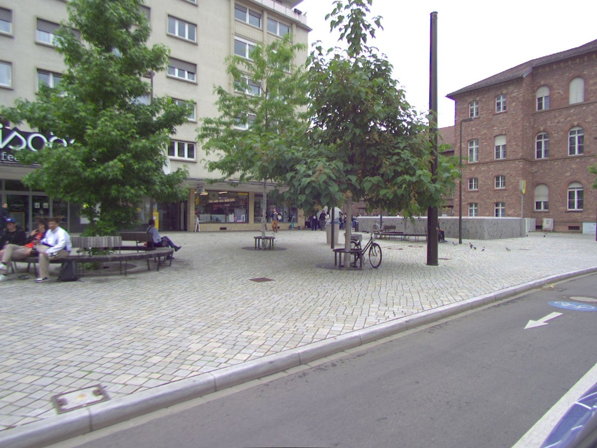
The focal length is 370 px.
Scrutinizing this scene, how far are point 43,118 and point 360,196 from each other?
31.0 ft

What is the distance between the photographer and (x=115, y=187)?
357 inches

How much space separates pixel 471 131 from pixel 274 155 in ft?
123

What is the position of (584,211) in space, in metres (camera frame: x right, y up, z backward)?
(26.95, 1.12, -35.68)

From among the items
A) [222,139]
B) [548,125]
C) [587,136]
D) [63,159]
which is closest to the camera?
[63,159]

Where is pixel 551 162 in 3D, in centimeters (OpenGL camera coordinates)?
(2524, 594, -3758)

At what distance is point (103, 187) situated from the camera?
920 cm

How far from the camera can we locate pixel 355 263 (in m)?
11.6

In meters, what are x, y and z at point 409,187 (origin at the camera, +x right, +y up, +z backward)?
(2.76, 0.86, -9.27)

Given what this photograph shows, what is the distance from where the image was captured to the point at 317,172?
847cm

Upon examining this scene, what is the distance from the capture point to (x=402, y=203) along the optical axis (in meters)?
11.4

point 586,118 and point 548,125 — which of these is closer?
point 586,118

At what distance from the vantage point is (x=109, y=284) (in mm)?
7756

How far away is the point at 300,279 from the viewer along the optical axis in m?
8.87

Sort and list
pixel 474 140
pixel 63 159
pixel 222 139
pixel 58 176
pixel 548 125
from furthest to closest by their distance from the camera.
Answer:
pixel 474 140, pixel 548 125, pixel 222 139, pixel 58 176, pixel 63 159

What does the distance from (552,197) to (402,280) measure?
122ft

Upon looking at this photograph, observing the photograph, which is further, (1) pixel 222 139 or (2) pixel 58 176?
(1) pixel 222 139

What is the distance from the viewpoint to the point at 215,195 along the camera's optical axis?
28542 mm

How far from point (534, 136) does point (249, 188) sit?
99.3 ft

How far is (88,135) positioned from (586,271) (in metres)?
14.1

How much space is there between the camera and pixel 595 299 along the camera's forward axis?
23.8 feet

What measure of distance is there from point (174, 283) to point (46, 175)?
14.4 feet

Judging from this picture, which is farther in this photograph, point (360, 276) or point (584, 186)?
point (584, 186)
